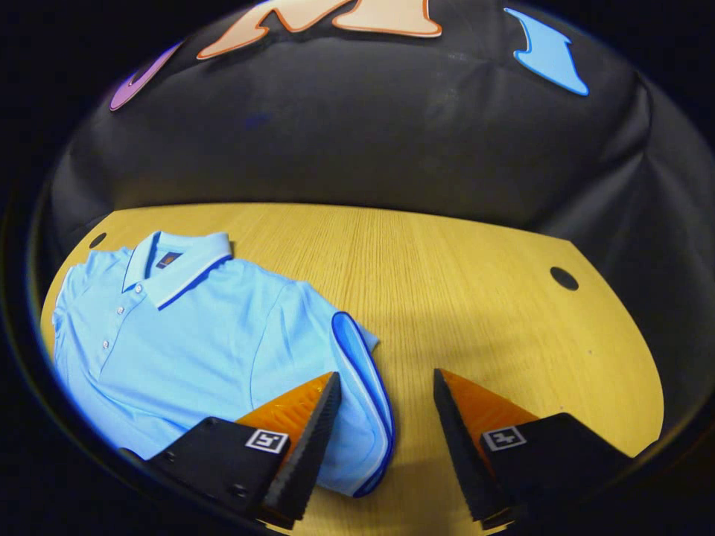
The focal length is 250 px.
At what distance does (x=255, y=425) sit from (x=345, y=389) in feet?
0.227

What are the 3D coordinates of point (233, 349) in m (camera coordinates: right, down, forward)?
(-0.097, 0.068, 0.155)

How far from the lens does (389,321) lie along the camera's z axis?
18.3 cm

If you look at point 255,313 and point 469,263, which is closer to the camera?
point 255,313

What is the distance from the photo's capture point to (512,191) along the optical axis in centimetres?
31.6

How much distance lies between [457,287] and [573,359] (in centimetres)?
14.9

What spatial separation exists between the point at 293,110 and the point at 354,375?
34.3 centimetres

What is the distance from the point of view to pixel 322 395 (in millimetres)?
110

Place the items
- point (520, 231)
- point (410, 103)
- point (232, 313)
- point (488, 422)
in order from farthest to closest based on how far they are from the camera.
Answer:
1. point (520, 231)
2. point (410, 103)
3. point (232, 313)
4. point (488, 422)

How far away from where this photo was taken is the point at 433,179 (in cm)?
31.5

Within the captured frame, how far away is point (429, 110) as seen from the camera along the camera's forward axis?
239mm

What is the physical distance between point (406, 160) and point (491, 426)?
33.7 centimetres

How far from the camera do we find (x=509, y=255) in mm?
271

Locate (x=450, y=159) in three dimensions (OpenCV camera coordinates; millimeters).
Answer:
(128, -178, 289)

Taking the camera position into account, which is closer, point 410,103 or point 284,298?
point 284,298

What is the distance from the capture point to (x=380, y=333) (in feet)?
0.570

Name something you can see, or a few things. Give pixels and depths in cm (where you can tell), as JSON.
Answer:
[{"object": "wooden table", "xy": [479, 298], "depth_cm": 20.4}, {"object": "light blue polo shirt", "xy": [180, 336]}]

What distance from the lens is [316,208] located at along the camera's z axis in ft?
1.136
